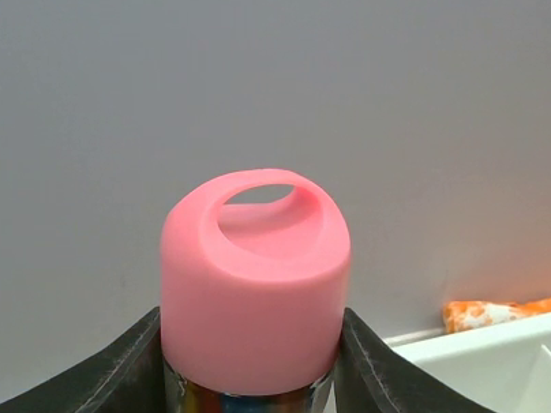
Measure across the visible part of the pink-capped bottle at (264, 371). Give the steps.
True size: about 3.7 cm
Edges: (167, 369), (330, 374)
Apparent size = sqrt((330 - 167)^2 + (374 - 369)^2) = 163 px
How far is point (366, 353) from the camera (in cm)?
10.8
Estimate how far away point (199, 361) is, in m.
0.112
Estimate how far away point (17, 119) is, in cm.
34.9
